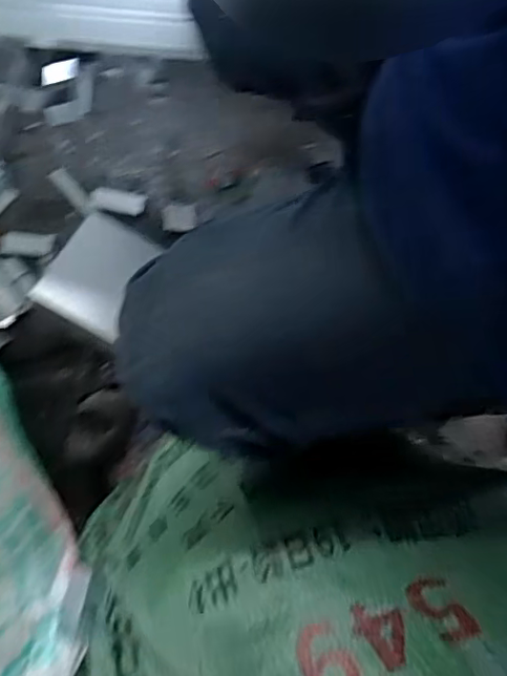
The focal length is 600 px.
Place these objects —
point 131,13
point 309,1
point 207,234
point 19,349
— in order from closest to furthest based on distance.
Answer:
point 207,234, point 309,1, point 131,13, point 19,349

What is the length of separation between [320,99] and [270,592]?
1.313 ft

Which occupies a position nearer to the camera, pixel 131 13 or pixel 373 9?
pixel 373 9

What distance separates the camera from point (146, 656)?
1.734 feet

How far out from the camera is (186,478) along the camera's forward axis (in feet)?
1.96

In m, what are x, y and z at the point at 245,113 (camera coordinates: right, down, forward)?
(-0.012, -0.337, 0.862)

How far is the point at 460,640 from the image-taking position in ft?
1.42

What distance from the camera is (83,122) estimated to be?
831 millimetres

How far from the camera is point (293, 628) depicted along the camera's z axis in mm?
445

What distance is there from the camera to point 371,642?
1.426 feet

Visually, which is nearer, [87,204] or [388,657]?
[388,657]

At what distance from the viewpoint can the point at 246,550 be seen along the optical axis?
1.589ft

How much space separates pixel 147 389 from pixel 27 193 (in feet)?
1.68

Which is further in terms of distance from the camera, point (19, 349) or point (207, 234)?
point (19, 349)

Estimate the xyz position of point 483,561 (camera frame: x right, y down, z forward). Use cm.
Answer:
(15.7, 14.8, 48.6)

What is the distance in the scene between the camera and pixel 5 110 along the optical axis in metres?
0.79

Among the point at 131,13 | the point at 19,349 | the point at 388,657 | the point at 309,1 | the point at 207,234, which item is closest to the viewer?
the point at 388,657

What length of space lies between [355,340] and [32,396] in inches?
20.85

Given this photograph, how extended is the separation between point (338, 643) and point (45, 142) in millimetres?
709

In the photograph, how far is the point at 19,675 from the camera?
60.9cm

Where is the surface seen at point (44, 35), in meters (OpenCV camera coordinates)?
(-0.281, -0.407, 0.725)

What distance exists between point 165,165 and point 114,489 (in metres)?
0.45

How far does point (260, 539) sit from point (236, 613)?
5.7 centimetres
